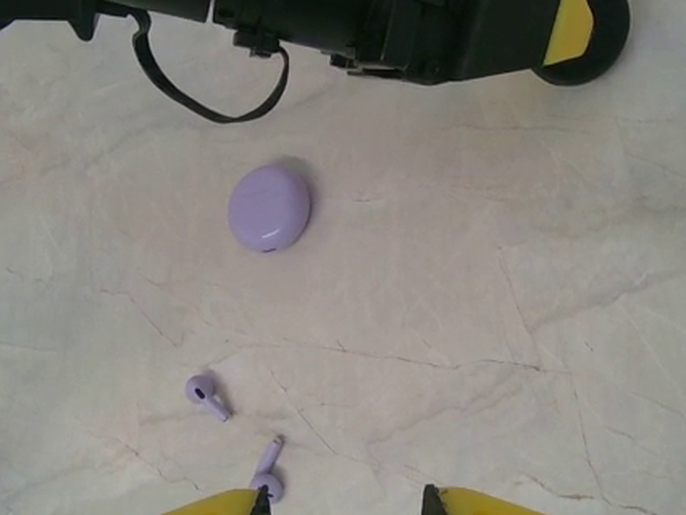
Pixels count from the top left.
How far off is the closed lavender charging case located at <268, 205> from whoever took this picture?
[1] 0.230 m
[2] 0.344 m
[2]
How far off is pixel <265, 281> from whoever took this picture?
[1] 0.357 m
[2] 0.690 m
[3] 0.185 m
[1]
How far off is pixel <394, 304> from whoever took this picture?
[1] 0.315 m
[2] 0.038 m
[3] 0.155 m
[4] 0.076 m
[1]
How far off is pixel <71, 281> from whoever took this picture?
[1] 0.749 m
[2] 1.281 m
[3] 0.438 m
[3]
How far off is pixel <546, 5> from whoever took this picture?
[1] 0.158 m
[2] 0.371 m
[3] 0.242 m
[3]
How far off is pixel <25, 197> from whoever took this picture?
[1] 0.279 m
[2] 0.492 m
[2]
Less than 0.3 m between the lens and pixel <409, 39>?
[1] Yes
[2] No
[1]
